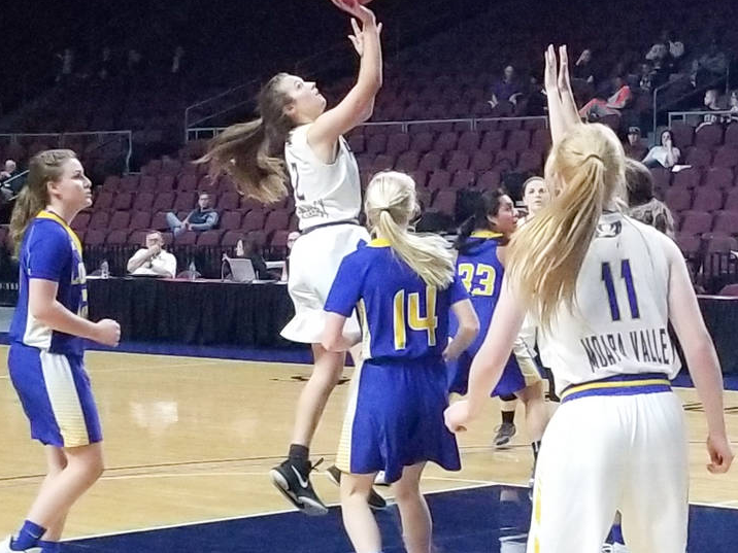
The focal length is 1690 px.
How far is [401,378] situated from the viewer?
5.25m

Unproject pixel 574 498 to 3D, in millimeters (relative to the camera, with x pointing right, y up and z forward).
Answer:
(441, -478, 3623)

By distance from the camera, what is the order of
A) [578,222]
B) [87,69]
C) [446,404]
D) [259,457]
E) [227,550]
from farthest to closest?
1. [87,69]
2. [259,457]
3. [227,550]
4. [446,404]
5. [578,222]

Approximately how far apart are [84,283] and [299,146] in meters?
1.18

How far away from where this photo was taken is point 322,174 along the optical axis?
21.4 ft

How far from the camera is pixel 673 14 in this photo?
2174cm

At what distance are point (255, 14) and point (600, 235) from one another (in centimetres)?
2358

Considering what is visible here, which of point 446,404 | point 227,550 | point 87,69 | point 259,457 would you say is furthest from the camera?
point 87,69

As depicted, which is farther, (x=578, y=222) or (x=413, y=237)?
(x=413, y=237)

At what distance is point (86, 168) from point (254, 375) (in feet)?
31.2

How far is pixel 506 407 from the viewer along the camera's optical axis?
31.0ft

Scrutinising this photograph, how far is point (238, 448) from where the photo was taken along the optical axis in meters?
9.32

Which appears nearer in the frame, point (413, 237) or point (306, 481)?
point (413, 237)

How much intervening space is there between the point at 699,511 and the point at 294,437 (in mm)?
1836

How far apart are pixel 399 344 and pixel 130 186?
16640mm

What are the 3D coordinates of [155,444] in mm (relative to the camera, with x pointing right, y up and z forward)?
(-1199, -942, 9525)

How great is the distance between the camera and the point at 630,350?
12.2 ft

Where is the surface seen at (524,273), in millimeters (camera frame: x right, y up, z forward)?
(337, 7, 3666)

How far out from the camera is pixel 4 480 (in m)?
8.29

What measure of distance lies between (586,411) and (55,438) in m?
2.43

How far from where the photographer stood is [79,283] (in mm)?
5634

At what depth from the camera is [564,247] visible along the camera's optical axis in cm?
365
